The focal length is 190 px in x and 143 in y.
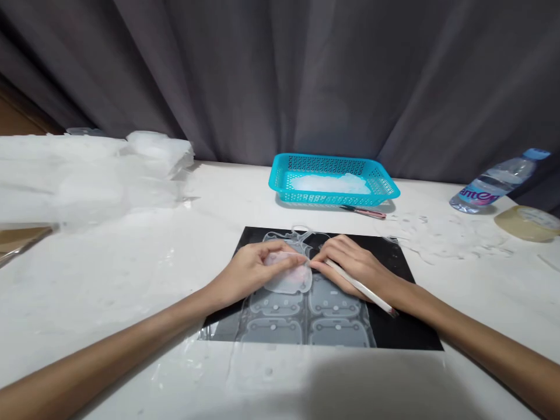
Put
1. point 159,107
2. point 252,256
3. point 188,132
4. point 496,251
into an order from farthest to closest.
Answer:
point 188,132 > point 159,107 > point 496,251 > point 252,256

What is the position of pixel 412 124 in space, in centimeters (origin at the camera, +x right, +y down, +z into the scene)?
(29.4, -25.3, 37.6)

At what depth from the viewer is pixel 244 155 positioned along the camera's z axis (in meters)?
0.533

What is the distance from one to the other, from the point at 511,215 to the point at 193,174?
761 millimetres

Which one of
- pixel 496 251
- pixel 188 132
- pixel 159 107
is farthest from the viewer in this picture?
pixel 188 132

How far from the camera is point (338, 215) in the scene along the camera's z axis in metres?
0.395

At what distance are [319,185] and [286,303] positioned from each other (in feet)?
1.100

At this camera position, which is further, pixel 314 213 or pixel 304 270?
pixel 314 213

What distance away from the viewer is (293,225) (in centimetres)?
36.8

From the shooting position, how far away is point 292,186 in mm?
470

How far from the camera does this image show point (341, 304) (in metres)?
0.250

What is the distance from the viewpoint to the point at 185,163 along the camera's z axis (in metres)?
0.494

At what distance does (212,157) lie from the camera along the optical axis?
0.552m

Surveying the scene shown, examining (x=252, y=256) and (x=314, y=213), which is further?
(x=314, y=213)

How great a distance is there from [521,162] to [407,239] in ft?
0.963

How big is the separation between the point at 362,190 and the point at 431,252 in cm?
23.5

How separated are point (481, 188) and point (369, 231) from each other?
29.6 centimetres

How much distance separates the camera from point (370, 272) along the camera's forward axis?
22.5 cm

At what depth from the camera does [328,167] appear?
0.513 meters

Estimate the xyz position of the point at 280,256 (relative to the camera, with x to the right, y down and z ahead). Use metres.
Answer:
(0.003, 0.089, 0.272)

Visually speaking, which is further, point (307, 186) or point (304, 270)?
point (307, 186)

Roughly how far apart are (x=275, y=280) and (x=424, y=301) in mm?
195

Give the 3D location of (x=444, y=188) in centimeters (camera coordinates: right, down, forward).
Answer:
(49.0, -8.7, 49.5)
